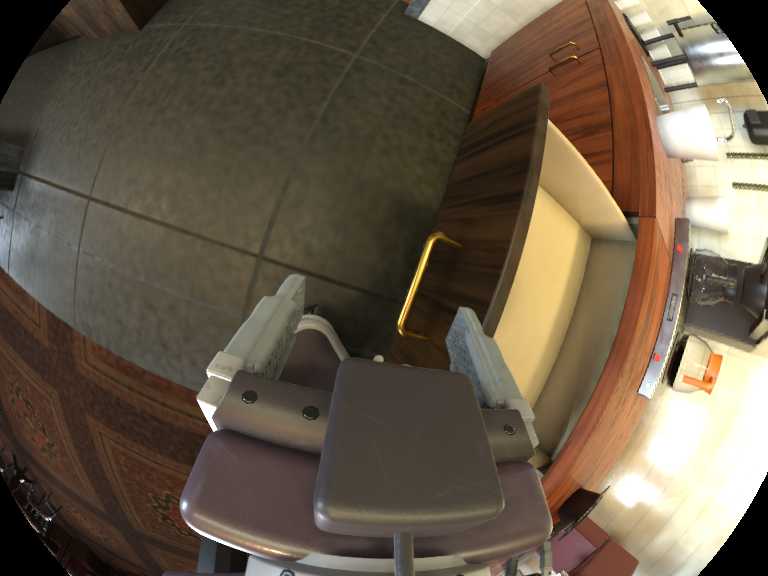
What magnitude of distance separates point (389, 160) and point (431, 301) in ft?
3.439

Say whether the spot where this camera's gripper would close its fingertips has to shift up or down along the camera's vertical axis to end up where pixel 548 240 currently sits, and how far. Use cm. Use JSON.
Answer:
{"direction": "up", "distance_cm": 11.0}

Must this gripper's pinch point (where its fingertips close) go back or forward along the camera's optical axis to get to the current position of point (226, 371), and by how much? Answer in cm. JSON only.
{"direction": "back", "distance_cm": 8.5}

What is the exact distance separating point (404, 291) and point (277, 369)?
118.7 cm

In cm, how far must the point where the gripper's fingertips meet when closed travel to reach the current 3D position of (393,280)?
110.4

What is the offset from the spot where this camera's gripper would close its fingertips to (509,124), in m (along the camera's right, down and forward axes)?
(0.163, -0.224, 0.097)

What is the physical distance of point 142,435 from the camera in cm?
93.5

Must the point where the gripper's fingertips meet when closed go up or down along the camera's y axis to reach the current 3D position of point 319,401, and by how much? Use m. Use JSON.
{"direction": "down", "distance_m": 0.018}

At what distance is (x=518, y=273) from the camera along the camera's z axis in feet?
1.389

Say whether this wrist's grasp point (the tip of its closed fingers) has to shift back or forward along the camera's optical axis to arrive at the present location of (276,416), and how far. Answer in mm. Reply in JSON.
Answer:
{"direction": "back", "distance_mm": 101}

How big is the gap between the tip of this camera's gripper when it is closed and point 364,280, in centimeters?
106.4

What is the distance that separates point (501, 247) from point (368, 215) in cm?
100.6

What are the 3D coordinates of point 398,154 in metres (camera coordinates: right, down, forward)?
(0.072, -0.664, 1.158)

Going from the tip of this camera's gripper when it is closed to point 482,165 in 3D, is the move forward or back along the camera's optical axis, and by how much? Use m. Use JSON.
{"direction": "forward", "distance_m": 0.138}

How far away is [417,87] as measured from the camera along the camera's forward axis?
3.657ft

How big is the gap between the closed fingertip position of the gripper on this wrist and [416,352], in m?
0.178

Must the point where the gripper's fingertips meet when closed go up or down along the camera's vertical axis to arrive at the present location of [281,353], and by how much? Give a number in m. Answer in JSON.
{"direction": "down", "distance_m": 0.019}

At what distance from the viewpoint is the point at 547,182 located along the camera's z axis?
0.384 meters

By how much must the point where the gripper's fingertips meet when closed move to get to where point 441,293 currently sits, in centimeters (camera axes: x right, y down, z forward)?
(7.2, -0.7, 14.9)

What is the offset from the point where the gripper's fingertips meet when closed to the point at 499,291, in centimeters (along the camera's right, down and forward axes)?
(10.9, -1.1, 6.3)
